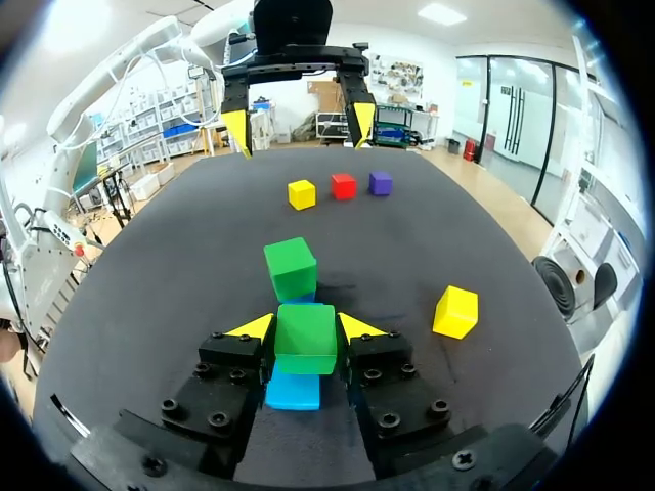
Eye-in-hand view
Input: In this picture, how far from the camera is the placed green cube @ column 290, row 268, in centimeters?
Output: 13.7 centimeters.
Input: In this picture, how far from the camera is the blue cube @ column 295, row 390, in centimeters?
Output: 9.8 centimeters.
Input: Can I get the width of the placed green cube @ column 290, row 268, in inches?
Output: 1.2 inches.
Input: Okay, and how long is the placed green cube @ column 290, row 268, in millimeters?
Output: 42 millimeters.
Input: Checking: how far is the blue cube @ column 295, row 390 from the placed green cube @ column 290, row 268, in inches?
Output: 3.0 inches.
